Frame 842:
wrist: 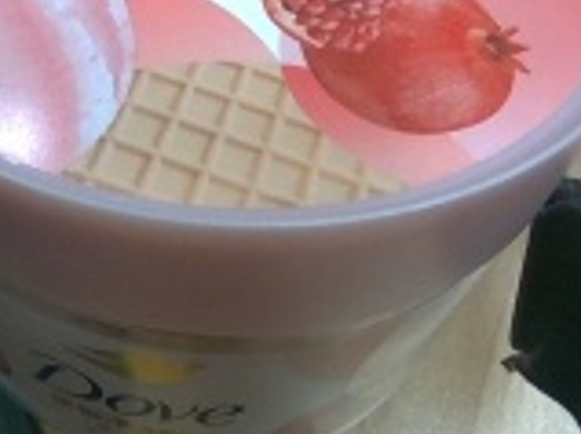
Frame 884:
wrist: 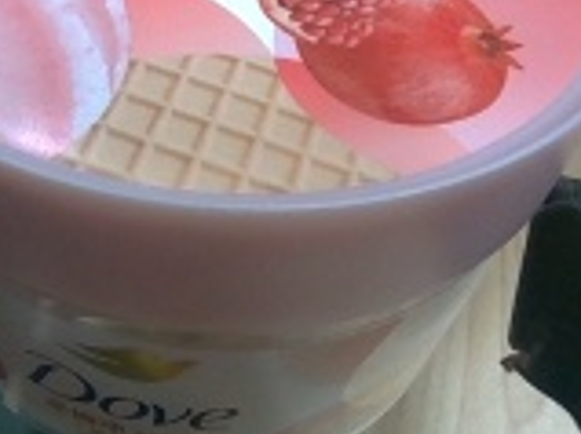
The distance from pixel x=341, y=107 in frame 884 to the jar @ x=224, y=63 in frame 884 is 0.4 inches.
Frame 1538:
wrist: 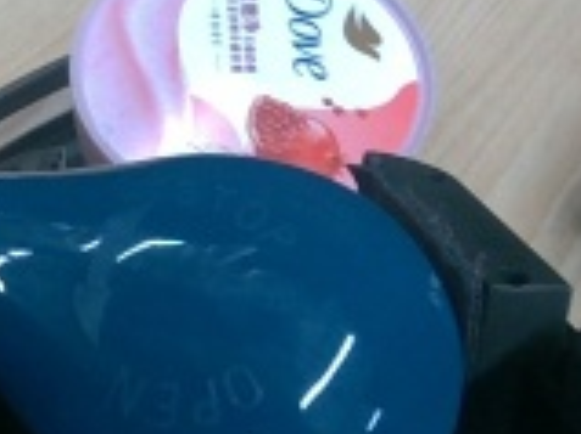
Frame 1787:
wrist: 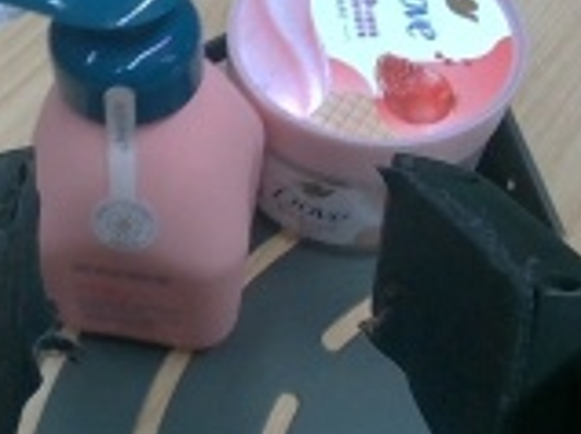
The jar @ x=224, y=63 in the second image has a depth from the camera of 2.8 inches.
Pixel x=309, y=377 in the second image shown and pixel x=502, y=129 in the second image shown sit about 1.3 inches from each other.
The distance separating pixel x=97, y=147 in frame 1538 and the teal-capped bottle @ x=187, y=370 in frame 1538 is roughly 5.3 inches.
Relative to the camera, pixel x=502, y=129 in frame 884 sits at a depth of 2.8 inches.
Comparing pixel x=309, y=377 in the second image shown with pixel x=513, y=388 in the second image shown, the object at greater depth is pixel x=513, y=388 in the second image shown.
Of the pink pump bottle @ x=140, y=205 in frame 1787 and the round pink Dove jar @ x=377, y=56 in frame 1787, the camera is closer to the pink pump bottle.
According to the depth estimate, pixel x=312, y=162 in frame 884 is 2.6 inches from the camera.
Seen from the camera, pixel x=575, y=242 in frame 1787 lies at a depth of 12.5 inches.
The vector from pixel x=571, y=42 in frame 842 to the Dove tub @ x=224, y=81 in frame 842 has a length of 1.3 inches.
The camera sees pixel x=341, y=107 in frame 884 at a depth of 2.7 inches.
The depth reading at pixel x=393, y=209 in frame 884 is 2.5 inches.
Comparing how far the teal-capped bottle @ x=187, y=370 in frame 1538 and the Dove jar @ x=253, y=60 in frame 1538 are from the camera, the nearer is the teal-capped bottle.
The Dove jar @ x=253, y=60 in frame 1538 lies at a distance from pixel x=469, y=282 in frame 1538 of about 5.5 inches.
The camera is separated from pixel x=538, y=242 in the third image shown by 11.2 inches.
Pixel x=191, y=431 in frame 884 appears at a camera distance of 3.7 inches.
